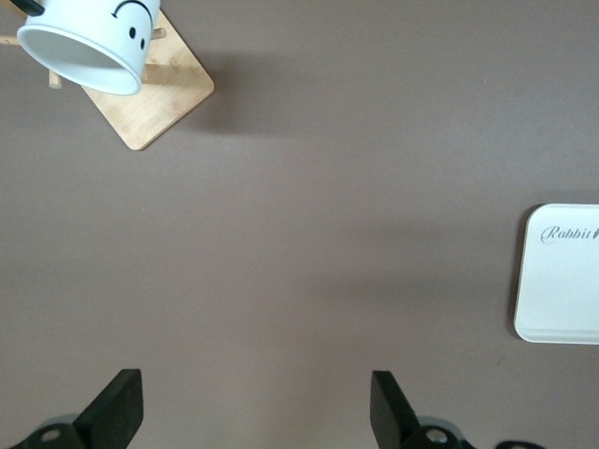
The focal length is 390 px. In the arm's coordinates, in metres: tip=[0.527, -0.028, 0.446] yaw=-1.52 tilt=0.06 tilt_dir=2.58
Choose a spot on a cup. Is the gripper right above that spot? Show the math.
Cup: at (93, 42)
Where the gripper would land: (285, 244)
Offset right in the picture ≈ -0.129 m
Offset up in the picture ≈ 0.196 m
Picture right, in the arm's axes = (cos(yaw), sin(yaw)) = (cos(-1.52), sin(-1.52)) = (0.051, -0.999)
Picture up, in the arm's axes = (-sin(yaw), cos(yaw)) = (0.999, 0.051)
Move = offset right * picture right + offset up * picture up = -0.129 * (0.051, -0.999) + 0.196 * (0.999, 0.051) = (0.189, 0.139) m
New position = tip + move = (0.527, -0.028) + (0.189, 0.139) = (0.716, 0.111) m
Distance to move = sqrt(0.189^2 + 0.139^2) = 0.235 m
Lined up (within 0.02 m)? 0.235 >= 0.02, so no
